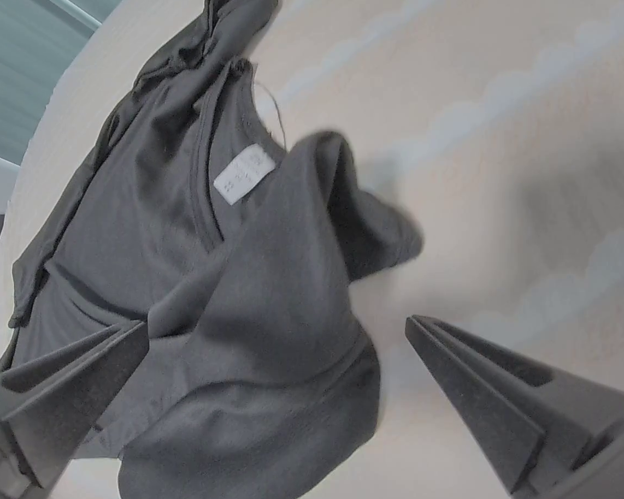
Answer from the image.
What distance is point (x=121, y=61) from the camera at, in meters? 0.348 m.
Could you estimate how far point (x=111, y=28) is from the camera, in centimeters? 53.5 cm.
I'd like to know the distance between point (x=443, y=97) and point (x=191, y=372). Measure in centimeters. 17.0 cm.
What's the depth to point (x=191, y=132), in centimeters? 17.4 cm.
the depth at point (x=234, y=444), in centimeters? 11.9 cm.
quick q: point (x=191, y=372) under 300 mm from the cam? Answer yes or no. Yes.
